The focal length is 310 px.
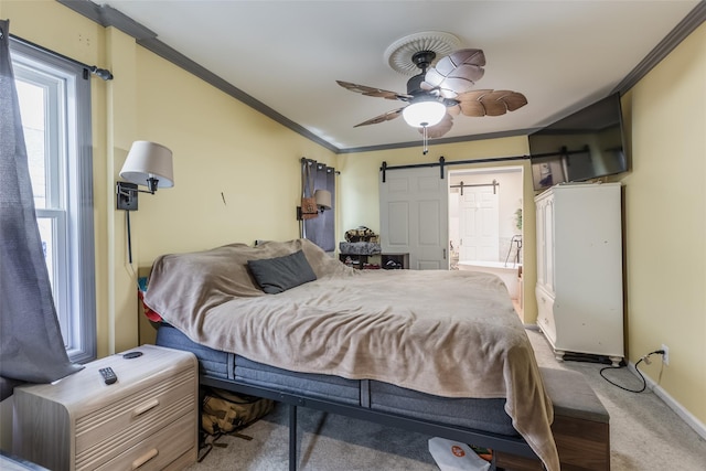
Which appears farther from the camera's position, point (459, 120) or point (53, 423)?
point (459, 120)

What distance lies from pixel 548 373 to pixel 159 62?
10.4 feet

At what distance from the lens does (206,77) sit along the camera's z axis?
2570 millimetres

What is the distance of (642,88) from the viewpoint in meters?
2.61

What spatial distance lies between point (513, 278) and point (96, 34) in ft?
20.2

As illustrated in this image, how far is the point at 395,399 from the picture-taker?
56.3 inches

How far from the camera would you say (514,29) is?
6.69 feet

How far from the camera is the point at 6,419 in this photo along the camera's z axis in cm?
140

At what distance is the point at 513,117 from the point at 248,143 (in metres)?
2.96

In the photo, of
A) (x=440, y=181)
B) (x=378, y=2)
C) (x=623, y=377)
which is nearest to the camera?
(x=378, y=2)

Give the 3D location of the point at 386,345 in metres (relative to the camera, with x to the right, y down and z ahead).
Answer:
(0.15, 0.49, 1.40)

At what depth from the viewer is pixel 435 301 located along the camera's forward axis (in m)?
1.87

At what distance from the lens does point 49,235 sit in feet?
5.51

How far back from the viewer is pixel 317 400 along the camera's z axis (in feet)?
5.14

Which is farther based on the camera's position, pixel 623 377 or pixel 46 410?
pixel 623 377

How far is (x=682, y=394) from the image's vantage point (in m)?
2.12

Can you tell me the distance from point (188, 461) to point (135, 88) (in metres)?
2.24

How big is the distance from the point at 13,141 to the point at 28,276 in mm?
592

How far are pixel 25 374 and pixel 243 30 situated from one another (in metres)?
2.16

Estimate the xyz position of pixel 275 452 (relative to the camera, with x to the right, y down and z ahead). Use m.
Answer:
(-0.45, 1.25, 1.81)

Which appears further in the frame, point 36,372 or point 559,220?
point 559,220

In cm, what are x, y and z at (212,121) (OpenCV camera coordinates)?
(-119, -96, 266)

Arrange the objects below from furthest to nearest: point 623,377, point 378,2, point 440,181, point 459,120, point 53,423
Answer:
point 440,181 > point 459,120 > point 623,377 > point 378,2 > point 53,423
